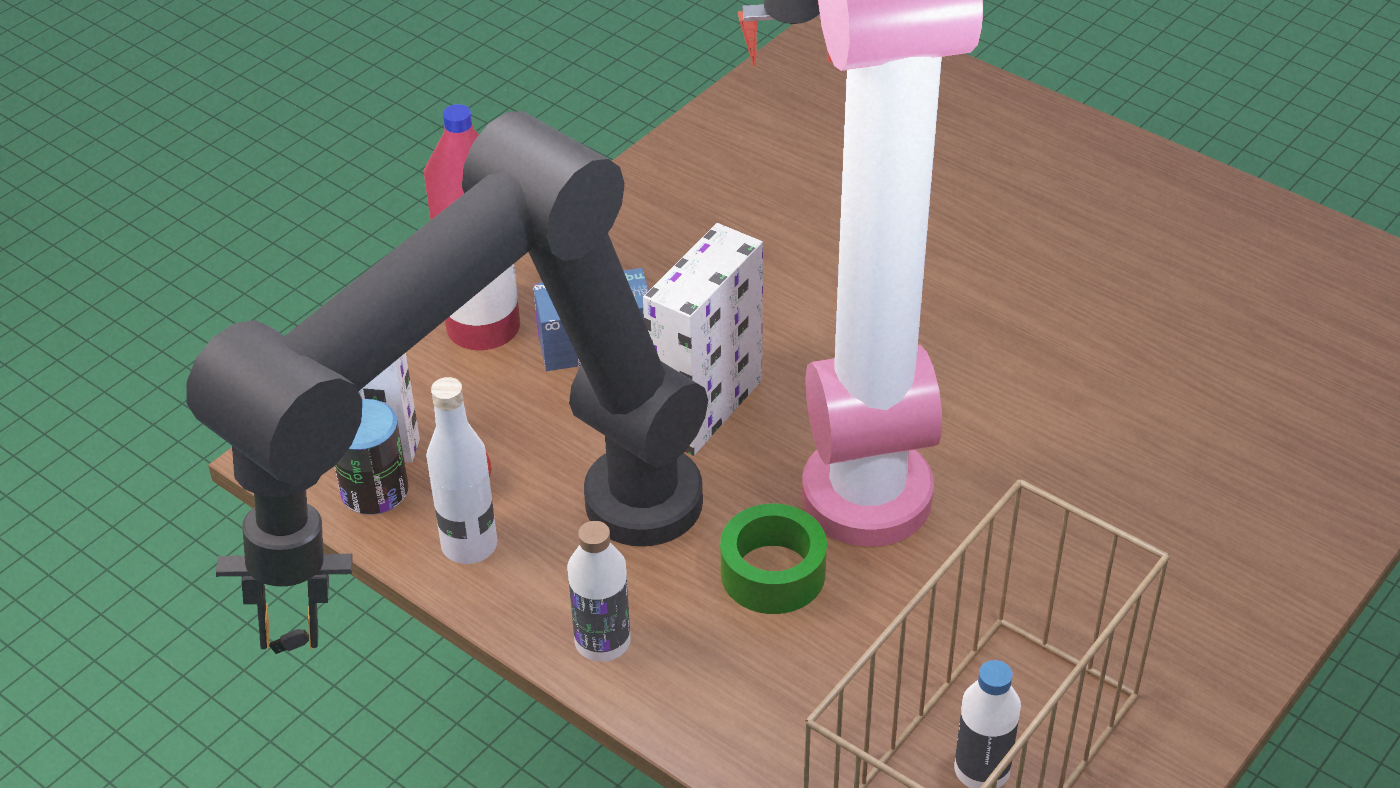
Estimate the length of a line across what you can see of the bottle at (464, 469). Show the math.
Real span ≈ 5.9 cm
Opposite edges: (429, 474), (487, 466)
Span in the image = sqrt((487 - 429)^2 + (474 - 466)^2) = 59 px
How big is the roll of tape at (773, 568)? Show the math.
Real span ≈ 11.8 cm
Opposite edges: (773, 504), (773, 613)
Span in the image = 613 - 504 = 109 px
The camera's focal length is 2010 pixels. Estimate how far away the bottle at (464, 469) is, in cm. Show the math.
Distance = focal length * real span / span in the image = 2010 * 5.9 / 59 = 201.0 cm
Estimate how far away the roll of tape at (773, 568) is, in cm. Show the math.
Distance = focal length * real span / span in the image = 2010 * 11.8 / 109 = 217.6 cm
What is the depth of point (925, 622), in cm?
205.2
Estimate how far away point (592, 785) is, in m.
2.650
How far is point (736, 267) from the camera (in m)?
2.129
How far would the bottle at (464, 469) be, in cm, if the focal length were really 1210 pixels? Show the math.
Distance = focal length * real span / span in the image = 1210 * 5.9 / 59 = 121.0 cm
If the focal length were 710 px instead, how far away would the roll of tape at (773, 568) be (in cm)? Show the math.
Distance = focal length * real span / span in the image = 710 * 11.8 / 109 = 76.9 cm
